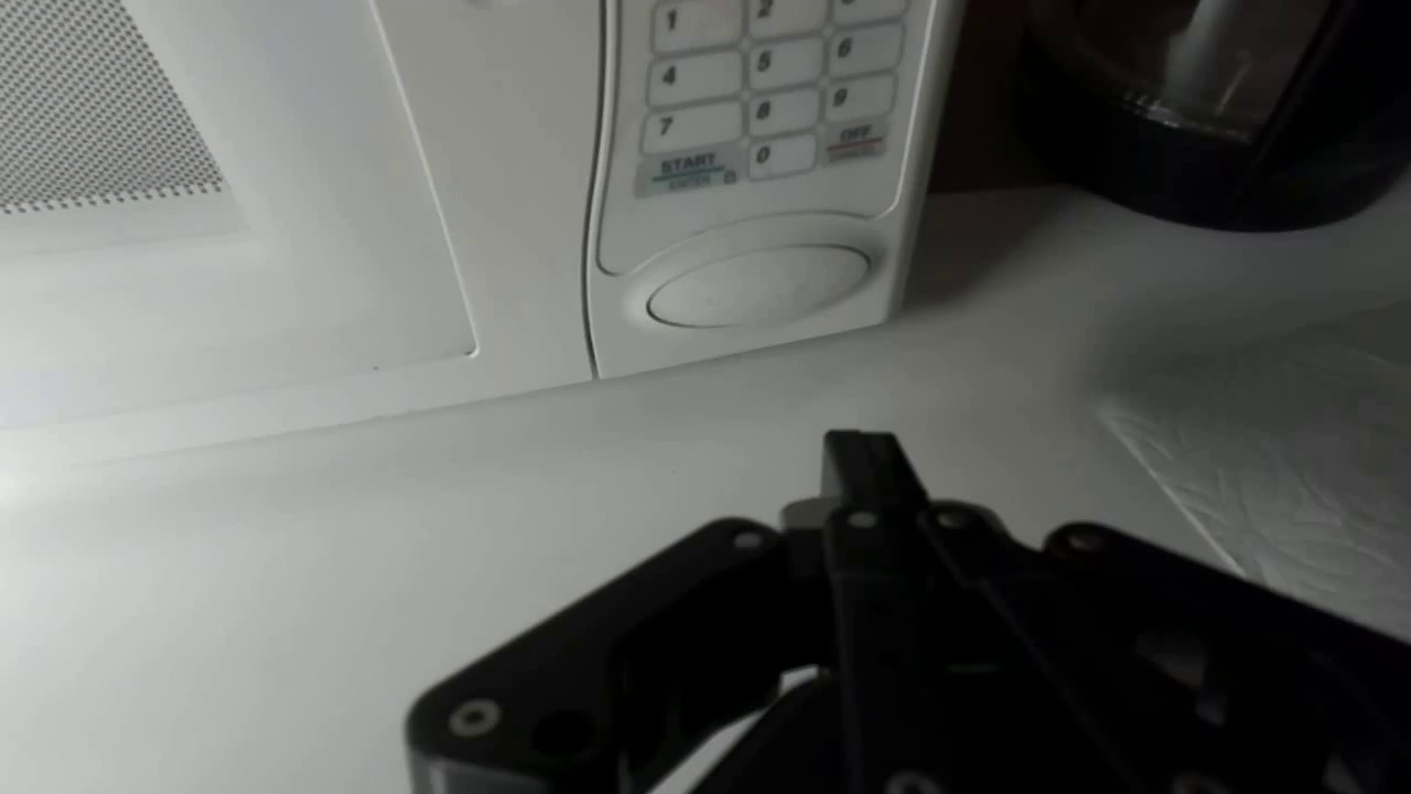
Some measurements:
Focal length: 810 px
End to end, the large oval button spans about 63 millimetres.
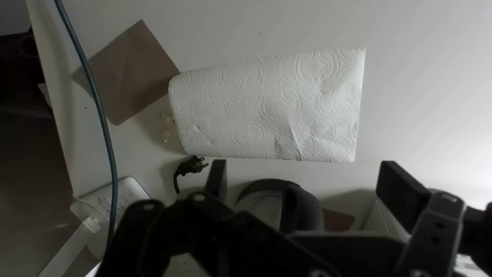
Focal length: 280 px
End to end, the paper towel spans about 282 millimetres.
